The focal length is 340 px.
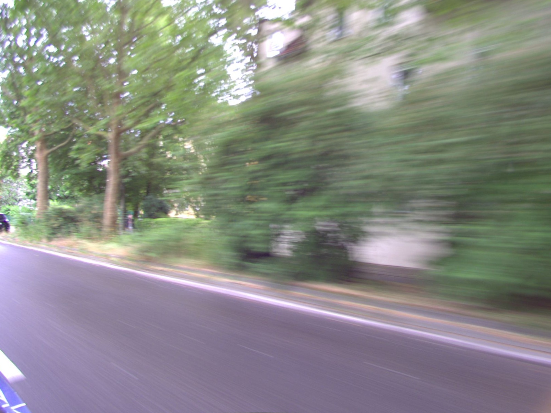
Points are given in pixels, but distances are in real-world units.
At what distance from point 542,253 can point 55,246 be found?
14386 mm

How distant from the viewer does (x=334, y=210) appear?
16.8 ft

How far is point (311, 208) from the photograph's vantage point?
5186 millimetres

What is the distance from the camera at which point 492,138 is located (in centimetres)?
377

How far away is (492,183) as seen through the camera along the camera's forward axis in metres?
4.02

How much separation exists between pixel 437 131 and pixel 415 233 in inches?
52.8

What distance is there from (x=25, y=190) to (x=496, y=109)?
61081 millimetres

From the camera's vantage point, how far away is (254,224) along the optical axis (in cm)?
619

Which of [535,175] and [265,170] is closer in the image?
[535,175]

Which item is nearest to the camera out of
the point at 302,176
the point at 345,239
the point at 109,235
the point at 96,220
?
the point at 302,176

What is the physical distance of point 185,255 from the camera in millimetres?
9604

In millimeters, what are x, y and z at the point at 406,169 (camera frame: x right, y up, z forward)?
(1618, 450, 4304)

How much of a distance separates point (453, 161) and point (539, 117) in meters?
0.87

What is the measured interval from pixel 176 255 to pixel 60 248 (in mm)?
6361

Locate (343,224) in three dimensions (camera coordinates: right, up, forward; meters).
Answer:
(1.15, -0.29, 5.88)

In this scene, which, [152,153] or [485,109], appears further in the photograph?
[152,153]

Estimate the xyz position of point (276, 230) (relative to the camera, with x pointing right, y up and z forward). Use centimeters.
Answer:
(1, -41, 611)

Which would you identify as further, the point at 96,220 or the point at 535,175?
the point at 96,220

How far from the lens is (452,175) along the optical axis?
13.7ft

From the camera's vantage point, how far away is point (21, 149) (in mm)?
22135

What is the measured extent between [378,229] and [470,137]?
1515 millimetres

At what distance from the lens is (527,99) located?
3.64 meters

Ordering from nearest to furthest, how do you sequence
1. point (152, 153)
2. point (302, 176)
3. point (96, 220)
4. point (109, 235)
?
1. point (302, 176)
2. point (109, 235)
3. point (96, 220)
4. point (152, 153)
